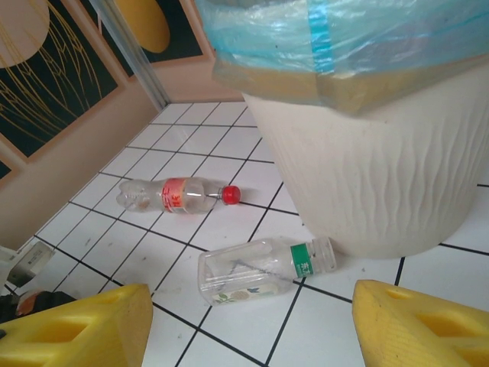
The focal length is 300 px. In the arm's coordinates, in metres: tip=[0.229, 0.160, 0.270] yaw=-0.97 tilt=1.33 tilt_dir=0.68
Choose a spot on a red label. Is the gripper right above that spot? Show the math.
Red label: pixel (172, 193)
Going straight down, the gripper lands: below the picture
Gap right in the picture ≈ -0.193 m
Gap up in the picture ≈ 0.321 m
Picture right, in the arm's axes = (cos(yaw), sin(yaw)) = (cos(-0.97), sin(-0.97)) = (0.565, -0.825)
Picture up, in the arm's axes = (-sin(yaw), cos(yaw)) = (0.825, 0.565)
Move = gap right · picture right + gap up · picture up = -0.193 · (0.565, -0.825) + 0.321 · (0.825, 0.565) = (0.156, 0.341) m
Target = tip + move = (0.229, 0.160) + (0.156, 0.341) = (0.385, 0.501) m
Distance to move = √(0.156² + 0.341²) = 0.375 m
Lined up (within 0.02 m)? 0.375 ≥ 0.02, so no
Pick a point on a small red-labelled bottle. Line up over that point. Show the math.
Small red-labelled bottle: pixel (191, 195)
Going straight down, the gripper lands: below the picture
Gap right in the picture ≈ -0.165 m
Gap up in the picture ≈ 0.319 m
Picture right, in the arm's axes = (cos(yaw), sin(yaw)) = (cos(-0.97), sin(-0.97)) = (0.565, -0.825)
Picture up, in the arm's axes = (-sin(yaw), cos(yaw)) = (0.825, 0.565)
Move = gap right · picture right + gap up · picture up = -0.165 · (0.565, -0.825) + 0.319 · (0.825, 0.565) = (0.170, 0.316) m
Target = tip + move = (0.229, 0.160) + (0.170, 0.316) = (0.399, 0.476) m
Distance to move = √(0.170² + 0.316²) = 0.359 m
Lined up to begin with (within 0.02 m)? 0.359 ≥ 0.02, so no
